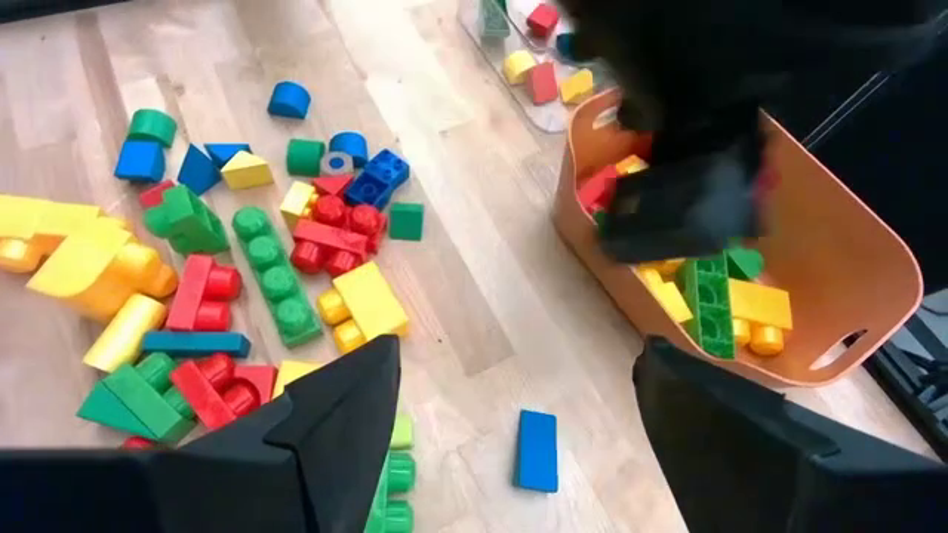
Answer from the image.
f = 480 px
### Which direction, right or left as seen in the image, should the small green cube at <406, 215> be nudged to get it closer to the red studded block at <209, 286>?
left

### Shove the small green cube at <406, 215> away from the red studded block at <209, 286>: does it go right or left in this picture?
right

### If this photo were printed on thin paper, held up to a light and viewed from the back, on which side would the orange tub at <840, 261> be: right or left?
left

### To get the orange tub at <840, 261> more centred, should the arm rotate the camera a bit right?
yes

